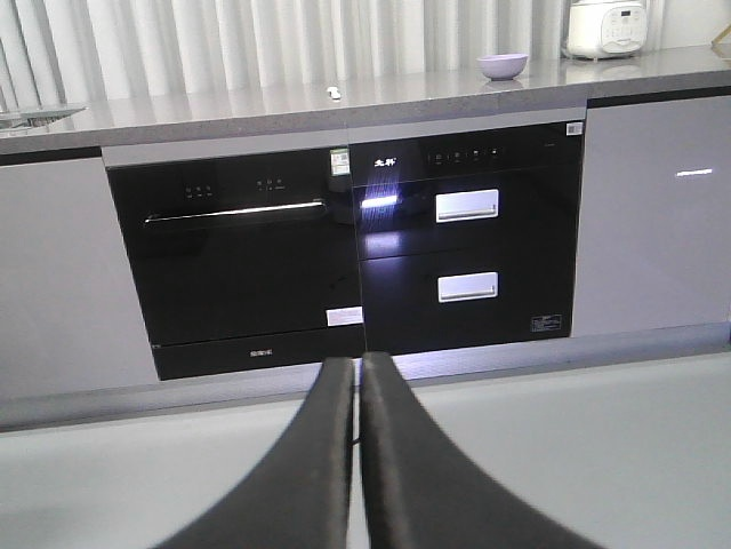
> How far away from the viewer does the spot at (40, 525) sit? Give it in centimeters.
Around 129.9 centimeters.
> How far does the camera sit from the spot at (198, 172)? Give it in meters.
Around 1.386 meters.
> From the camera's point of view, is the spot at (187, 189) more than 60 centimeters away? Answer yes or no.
Yes.
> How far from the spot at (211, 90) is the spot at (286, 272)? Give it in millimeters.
Around 777 millimeters.
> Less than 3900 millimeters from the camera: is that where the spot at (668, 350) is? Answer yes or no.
Yes.
